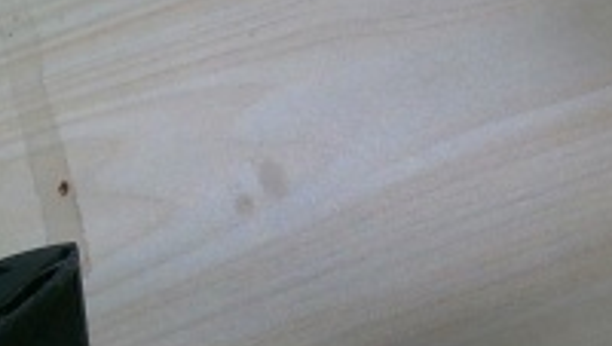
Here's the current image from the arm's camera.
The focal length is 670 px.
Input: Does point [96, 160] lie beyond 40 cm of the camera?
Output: no
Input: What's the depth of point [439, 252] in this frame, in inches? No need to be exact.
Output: It's roughly 6 in from the lens.
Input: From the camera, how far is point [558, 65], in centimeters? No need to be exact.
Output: 16 cm, roughly.
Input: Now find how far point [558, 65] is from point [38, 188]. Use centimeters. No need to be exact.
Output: Approximately 13 cm.
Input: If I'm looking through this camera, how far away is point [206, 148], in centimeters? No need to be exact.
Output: Approximately 17 cm.
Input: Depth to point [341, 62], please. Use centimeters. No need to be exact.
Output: Roughly 17 cm.
